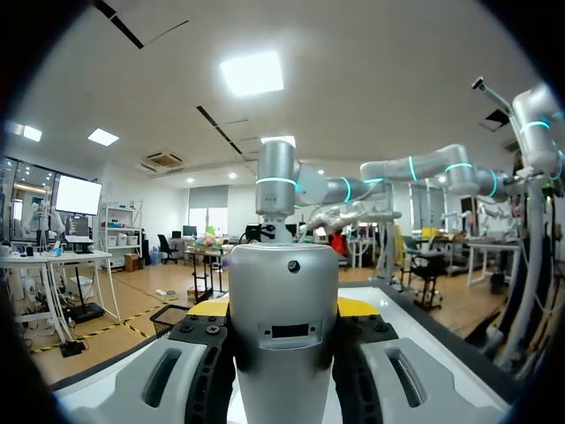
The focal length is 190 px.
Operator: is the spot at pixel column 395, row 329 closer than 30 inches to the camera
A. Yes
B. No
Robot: A
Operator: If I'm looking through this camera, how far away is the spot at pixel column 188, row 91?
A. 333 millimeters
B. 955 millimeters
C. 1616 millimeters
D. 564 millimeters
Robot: C
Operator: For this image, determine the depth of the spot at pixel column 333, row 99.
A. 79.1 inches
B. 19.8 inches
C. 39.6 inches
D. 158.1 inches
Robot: A
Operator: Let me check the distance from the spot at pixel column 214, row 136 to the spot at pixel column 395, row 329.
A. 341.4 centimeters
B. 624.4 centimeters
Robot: A
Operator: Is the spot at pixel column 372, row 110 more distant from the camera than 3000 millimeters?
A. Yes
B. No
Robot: B
